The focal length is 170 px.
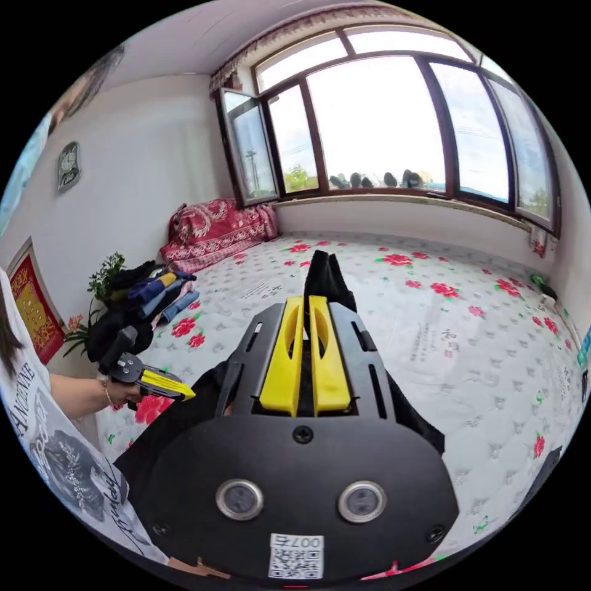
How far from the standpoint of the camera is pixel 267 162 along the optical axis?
1406 millimetres

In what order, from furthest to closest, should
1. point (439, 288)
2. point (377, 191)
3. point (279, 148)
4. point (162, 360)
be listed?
point (279, 148) → point (377, 191) → point (439, 288) → point (162, 360)

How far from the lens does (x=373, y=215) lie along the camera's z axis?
3.563 feet

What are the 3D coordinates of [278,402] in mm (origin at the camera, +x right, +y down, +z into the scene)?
(-7, 38, 59)

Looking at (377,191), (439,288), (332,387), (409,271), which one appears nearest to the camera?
(332,387)

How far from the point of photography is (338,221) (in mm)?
1275

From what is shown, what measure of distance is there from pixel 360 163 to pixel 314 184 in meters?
0.496

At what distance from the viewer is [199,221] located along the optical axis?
1.174 m

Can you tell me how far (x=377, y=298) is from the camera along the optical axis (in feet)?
1.929

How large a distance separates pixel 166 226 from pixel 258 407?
1.851 meters

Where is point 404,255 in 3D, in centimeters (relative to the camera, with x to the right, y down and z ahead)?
(62.6, -27.6, 88.8)

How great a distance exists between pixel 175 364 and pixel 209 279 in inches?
26.77

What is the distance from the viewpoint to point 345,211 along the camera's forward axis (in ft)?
3.911

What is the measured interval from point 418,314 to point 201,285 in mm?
1098

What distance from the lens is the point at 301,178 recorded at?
4.827 feet

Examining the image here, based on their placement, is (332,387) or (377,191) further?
(377,191)

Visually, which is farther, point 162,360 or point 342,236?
point 342,236

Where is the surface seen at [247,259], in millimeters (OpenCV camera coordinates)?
(-361, -310, 1212)

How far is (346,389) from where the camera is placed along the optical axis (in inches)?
2.45

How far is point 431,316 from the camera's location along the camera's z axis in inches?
18.34

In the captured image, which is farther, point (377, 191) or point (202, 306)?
point (377, 191)

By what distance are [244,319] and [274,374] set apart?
568mm

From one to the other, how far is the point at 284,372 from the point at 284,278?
790 millimetres
